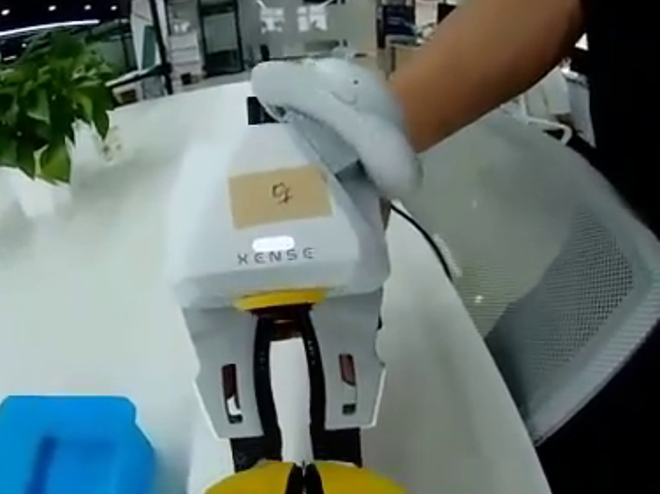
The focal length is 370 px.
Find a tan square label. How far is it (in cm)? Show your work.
Location: (287, 192)
Edge pixels: (232, 203), (326, 188)
Size in pixels = √((326 − 232)² + (203 − 188)²) = 95 px
True size ≈ 2.4 cm
Distance = focal length × true size ÷ size in pixels = 370 × 2.4 ÷ 95 = 9.3 cm
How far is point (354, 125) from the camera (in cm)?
9.2
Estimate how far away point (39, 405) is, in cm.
20.9
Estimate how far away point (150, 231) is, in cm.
47.6
